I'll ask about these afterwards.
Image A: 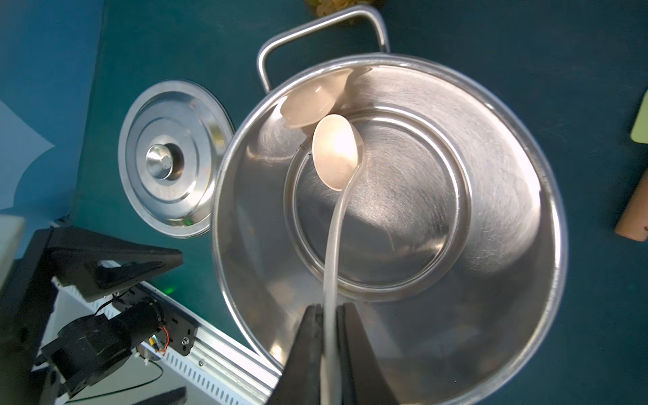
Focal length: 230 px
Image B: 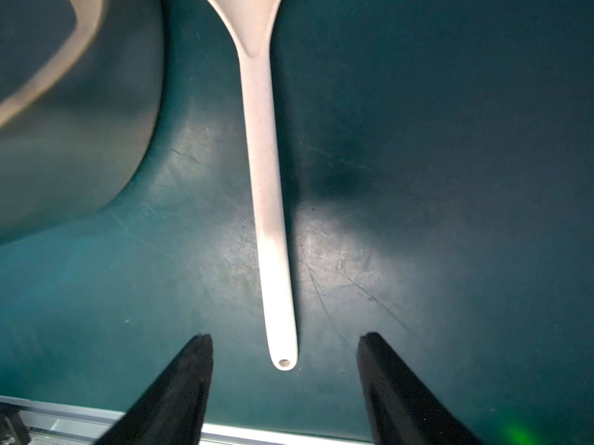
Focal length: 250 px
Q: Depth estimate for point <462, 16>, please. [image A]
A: That's 28.8 cm.
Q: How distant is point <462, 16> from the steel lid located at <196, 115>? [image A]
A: Close to 40.9 cm.
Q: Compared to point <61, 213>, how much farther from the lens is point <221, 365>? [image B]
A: About 6.9 cm.
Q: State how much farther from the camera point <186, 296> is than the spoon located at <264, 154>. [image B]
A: Around 4.7 cm deeper.
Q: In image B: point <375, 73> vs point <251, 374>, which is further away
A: My answer is point <251, 374>.
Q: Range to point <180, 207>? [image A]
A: Roughly 40.5 cm.
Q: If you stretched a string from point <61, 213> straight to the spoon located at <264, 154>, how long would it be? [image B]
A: Estimated: 11.9 cm.
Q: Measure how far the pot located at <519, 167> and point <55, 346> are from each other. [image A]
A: I get 56.8 cm.
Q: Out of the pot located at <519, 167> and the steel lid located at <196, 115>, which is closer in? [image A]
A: That would be the pot.
